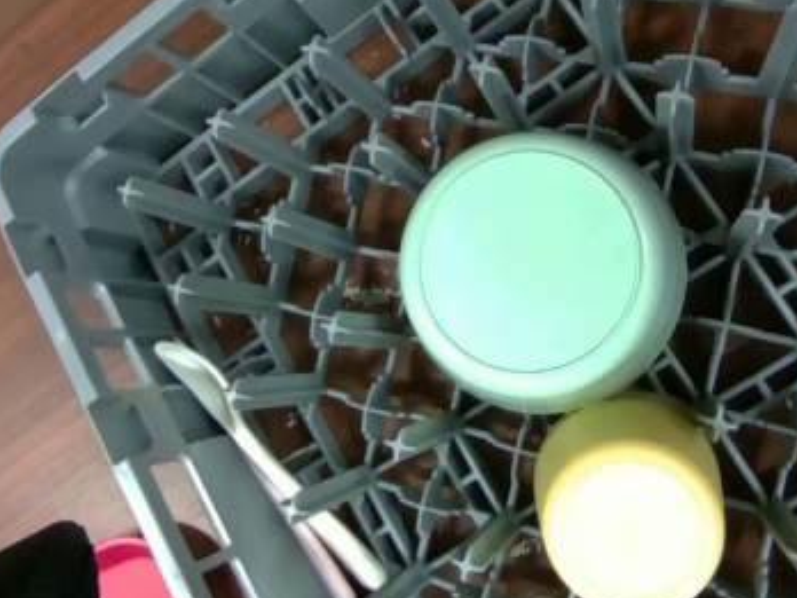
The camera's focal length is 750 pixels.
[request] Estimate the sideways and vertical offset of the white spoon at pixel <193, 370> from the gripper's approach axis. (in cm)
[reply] left by 12.3cm, down by 11.1cm
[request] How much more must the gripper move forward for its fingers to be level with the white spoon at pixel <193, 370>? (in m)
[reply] ~0.234m
